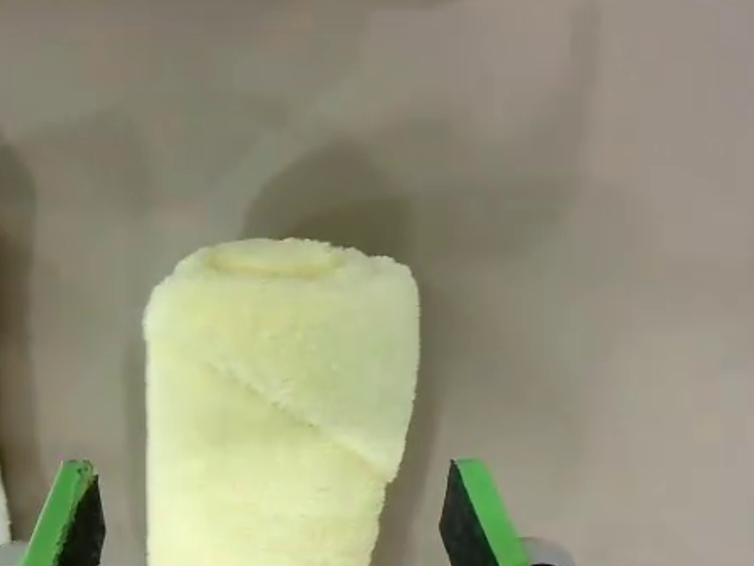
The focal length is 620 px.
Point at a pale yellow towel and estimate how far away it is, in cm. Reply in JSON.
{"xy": [278, 409], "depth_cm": 15.4}
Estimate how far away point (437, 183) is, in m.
0.190
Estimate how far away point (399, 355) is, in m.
0.164
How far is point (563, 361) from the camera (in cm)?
19.6
